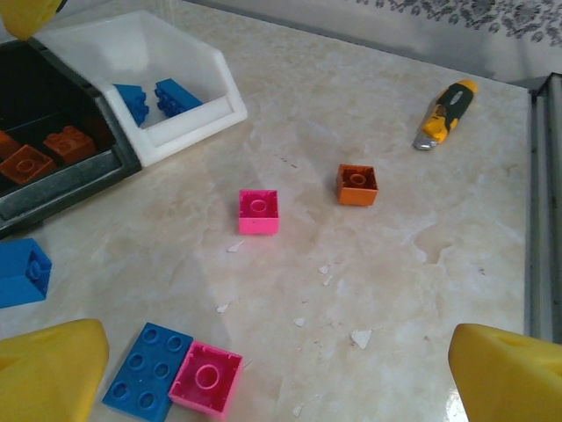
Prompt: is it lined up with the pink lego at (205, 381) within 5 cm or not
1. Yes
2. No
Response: 2

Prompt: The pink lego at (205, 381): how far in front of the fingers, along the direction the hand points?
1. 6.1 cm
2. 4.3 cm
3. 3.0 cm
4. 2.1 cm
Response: 1

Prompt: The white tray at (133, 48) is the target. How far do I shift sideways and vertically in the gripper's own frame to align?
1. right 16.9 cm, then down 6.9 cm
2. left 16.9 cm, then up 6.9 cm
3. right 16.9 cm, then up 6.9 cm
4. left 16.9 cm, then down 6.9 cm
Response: 2

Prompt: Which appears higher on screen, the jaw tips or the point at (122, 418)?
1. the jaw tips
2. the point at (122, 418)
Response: 1

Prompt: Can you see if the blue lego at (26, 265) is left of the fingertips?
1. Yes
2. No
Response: 1

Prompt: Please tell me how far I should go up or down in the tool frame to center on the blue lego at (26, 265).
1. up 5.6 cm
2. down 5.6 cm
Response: 2

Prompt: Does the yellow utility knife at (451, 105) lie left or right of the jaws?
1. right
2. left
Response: 1

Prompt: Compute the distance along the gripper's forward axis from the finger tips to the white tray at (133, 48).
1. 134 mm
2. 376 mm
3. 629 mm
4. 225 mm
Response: 2

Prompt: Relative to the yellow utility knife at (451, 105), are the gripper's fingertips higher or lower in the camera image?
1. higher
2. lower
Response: 2

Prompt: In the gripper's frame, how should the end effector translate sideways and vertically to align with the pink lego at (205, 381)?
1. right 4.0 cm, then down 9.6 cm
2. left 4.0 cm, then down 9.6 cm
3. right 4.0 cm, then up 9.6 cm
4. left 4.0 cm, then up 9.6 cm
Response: 2

